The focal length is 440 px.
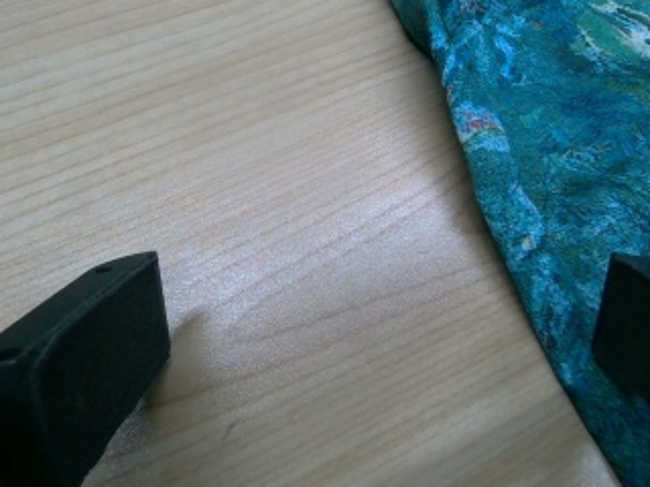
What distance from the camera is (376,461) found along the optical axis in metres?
0.086

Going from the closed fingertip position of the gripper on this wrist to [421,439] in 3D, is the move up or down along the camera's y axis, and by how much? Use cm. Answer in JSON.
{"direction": "down", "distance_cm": 3.2}

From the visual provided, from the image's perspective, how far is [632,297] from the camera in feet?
0.236

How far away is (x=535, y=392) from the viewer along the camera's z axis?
0.091m

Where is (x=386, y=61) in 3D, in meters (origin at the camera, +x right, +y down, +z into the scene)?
(0.019, -0.056, 0.136)

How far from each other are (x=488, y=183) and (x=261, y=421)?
7.6 centimetres

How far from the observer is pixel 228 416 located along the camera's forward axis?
9.0 centimetres

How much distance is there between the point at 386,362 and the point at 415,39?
0.332ft

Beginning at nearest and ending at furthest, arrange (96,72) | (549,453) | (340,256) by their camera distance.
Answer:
1. (549,453)
2. (340,256)
3. (96,72)

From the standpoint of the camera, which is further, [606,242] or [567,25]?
[567,25]

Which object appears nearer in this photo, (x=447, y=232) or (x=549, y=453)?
(x=549, y=453)

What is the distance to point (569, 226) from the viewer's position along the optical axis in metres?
0.105

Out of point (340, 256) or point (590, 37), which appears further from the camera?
point (590, 37)

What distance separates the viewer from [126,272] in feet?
0.252

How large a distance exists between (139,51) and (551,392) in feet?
0.486

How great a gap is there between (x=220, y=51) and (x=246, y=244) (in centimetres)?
6.9

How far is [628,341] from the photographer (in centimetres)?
7.3

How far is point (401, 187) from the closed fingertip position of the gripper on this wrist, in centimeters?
2.3

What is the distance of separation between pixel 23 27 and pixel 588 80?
0.179 metres

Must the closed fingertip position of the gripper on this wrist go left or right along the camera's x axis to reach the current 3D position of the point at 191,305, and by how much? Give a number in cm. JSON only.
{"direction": "left", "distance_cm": 4.3}

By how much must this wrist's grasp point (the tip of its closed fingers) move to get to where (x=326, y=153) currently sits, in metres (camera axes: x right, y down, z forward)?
(-0.012, -0.032, 0.007)

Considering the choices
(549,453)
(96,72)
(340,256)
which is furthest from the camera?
(96,72)

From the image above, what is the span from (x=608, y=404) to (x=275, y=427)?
0.222 ft

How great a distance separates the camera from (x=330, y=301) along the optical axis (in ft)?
0.331

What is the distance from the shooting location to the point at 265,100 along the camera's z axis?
129mm

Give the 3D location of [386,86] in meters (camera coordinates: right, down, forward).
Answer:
(0.019, -0.047, 0.131)

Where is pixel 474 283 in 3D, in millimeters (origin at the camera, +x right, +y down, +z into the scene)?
(35, 9, 102)
